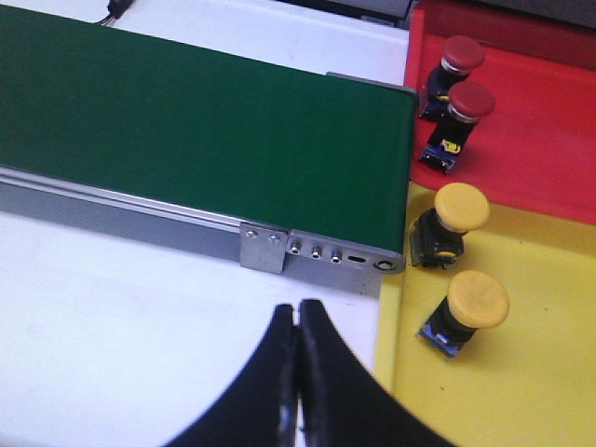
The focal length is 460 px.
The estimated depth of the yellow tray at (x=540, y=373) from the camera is thirty-four centimetres.
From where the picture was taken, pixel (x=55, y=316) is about thirty-three centimetres away.
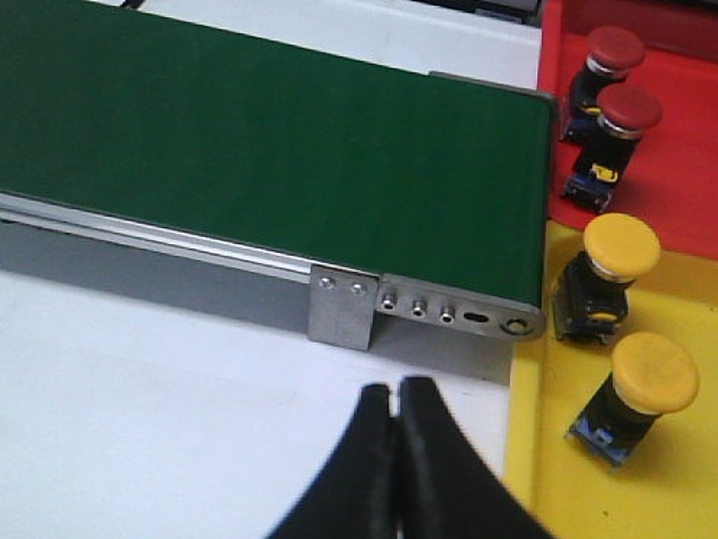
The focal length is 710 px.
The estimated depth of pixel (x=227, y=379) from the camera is thirty-seven centimetres.
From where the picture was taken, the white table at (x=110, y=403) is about thirty-six centimetres away.
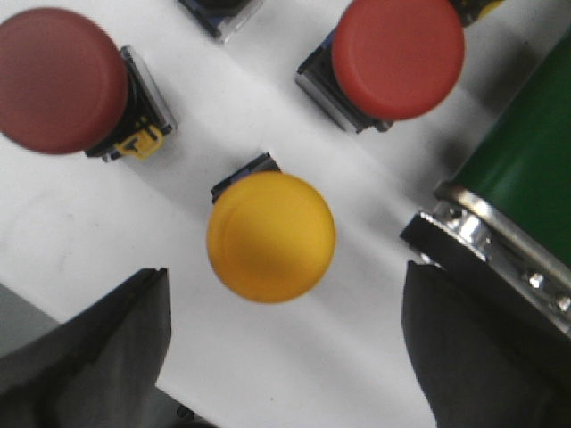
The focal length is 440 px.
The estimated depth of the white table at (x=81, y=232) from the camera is nineteen centimetres.
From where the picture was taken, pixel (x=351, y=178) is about twenty centimetres away.
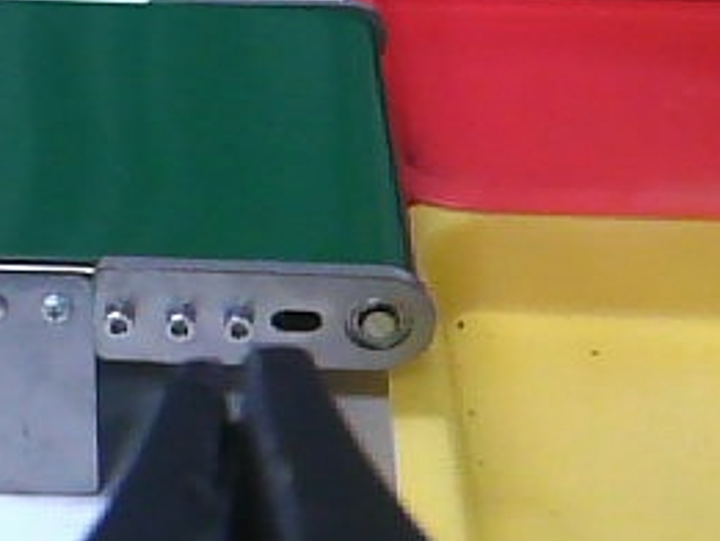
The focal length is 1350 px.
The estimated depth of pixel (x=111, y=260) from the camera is thirty-two centimetres.
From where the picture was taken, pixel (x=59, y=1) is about forty-four centimetres away.
